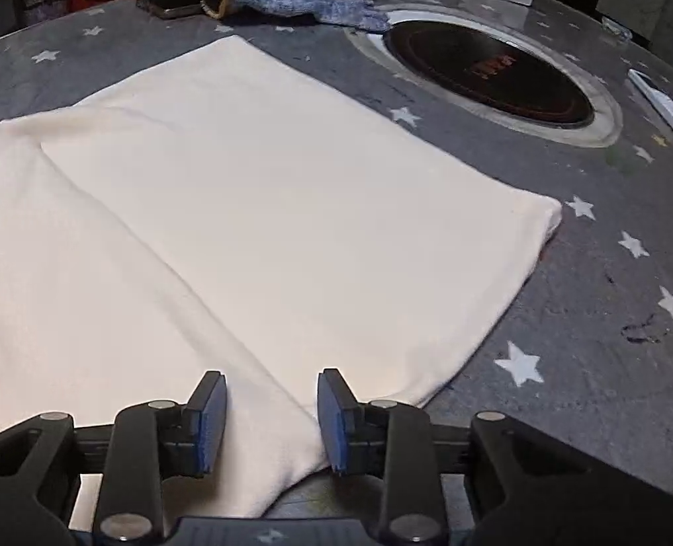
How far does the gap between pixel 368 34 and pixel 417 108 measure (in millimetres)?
160

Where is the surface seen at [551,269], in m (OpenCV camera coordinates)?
(0.123, -0.002, 0.262)

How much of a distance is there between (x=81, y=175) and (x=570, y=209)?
305 millimetres

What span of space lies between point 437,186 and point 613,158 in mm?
223

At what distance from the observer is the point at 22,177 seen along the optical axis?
0.215 m

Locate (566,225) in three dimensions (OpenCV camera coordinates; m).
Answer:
(0.151, -0.030, 0.294)

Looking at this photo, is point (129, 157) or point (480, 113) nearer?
point (129, 157)

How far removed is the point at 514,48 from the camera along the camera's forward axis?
0.534 m

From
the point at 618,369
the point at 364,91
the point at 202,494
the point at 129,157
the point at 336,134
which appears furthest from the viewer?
the point at 364,91

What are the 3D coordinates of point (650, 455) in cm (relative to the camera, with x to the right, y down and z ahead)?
(15.6, 8.7, 19.1)

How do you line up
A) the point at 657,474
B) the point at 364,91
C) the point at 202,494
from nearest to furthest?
1. the point at 202,494
2. the point at 657,474
3. the point at 364,91

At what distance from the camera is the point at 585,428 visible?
19.6 cm

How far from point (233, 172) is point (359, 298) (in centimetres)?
10.2

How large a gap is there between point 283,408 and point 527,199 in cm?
19.7

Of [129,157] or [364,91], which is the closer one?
[129,157]

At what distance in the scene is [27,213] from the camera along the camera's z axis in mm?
207

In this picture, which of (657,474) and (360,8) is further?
(360,8)

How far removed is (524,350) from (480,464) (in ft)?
0.506

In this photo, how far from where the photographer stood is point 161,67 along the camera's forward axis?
319 mm

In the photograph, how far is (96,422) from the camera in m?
0.150

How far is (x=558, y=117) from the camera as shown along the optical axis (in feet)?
1.356

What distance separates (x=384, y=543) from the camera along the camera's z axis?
0.186 ft

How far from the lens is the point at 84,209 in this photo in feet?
0.715
